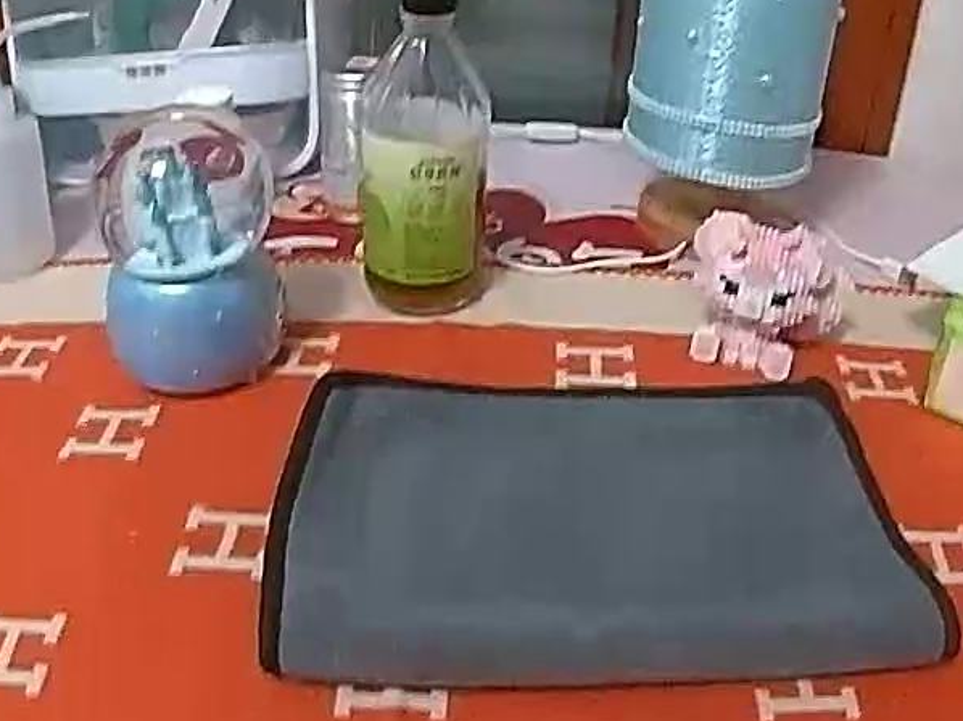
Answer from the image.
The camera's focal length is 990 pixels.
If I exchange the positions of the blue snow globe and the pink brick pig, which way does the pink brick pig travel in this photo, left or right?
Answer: Left
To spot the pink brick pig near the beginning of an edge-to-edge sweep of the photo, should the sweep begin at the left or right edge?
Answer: Right
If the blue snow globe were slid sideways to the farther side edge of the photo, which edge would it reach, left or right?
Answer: Right
